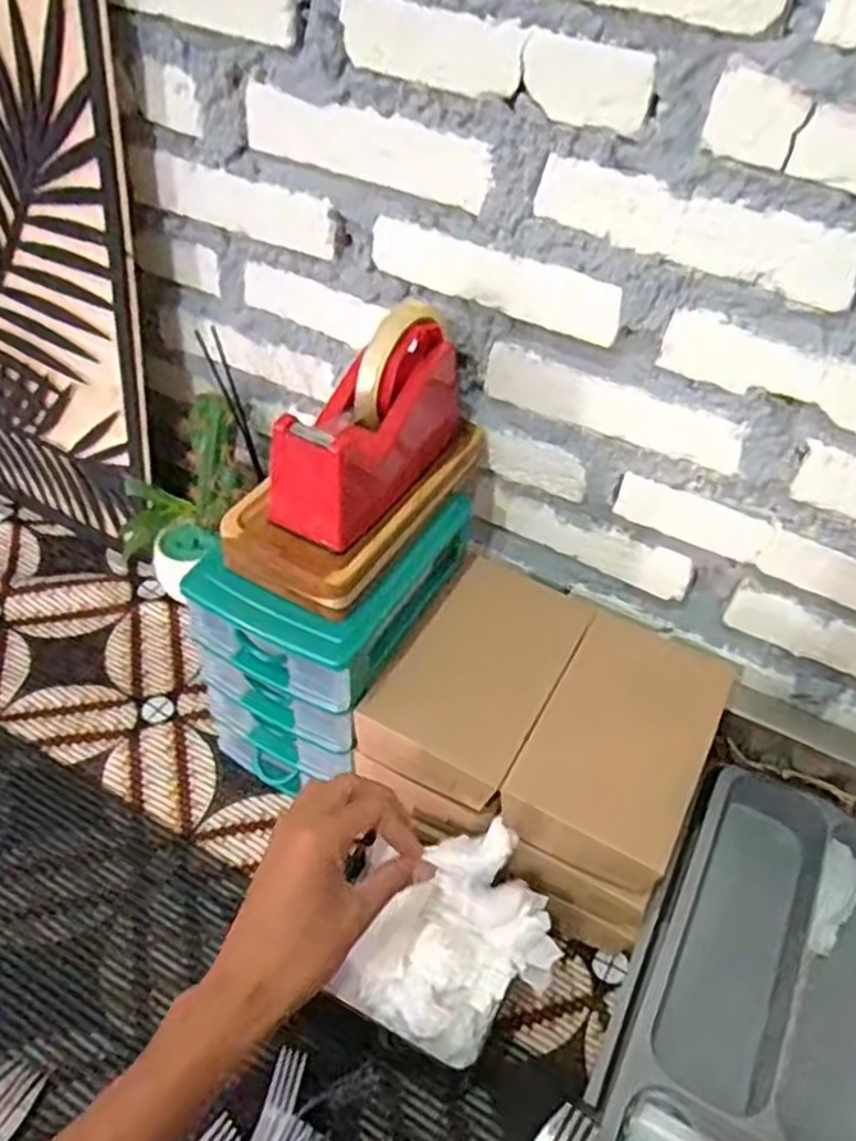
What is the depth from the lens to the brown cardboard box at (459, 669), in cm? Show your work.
Edges: (521, 571), (407, 780)
Physical size across the view ≈ 17.3 cm
Size in pixels = sqrt((521 - 407)^2 + (780 - 571)^2) = 238 px
Focal length ≈ 820 px
Depth = focal length * physical size / size in pixels = 820 * 17.3 / 238 = 59.6 cm
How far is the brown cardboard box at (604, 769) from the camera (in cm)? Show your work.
Edges: (663, 636), (568, 865)
Physical size across the view ≈ 17.1 cm
Size in pixels = sqrt((663 - 568)^2 + (865 - 636)^2) = 248 px
Depth = focal length * physical size / size in pixels = 820 * 17.1 / 248 = 56.5 cm
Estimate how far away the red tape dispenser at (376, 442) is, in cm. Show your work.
Edges: (268, 519), (455, 347)
Physical size across the view ≈ 17.0 cm
Size in pixels = sqrt((455 - 268)^2 + (519 - 347)^2) = 254 px
Depth = focal length * physical size / size in pixels = 820 * 17.0 / 254 = 54.9 cm
